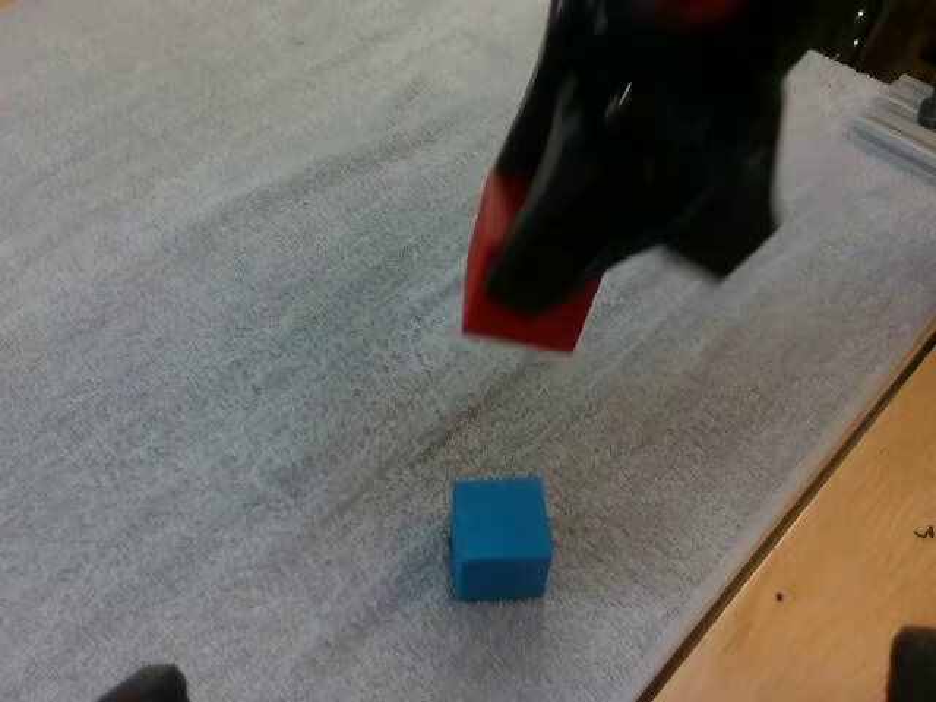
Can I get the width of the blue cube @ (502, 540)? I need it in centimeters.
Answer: 4.2 centimeters
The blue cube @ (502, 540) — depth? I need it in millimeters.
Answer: 380 millimeters
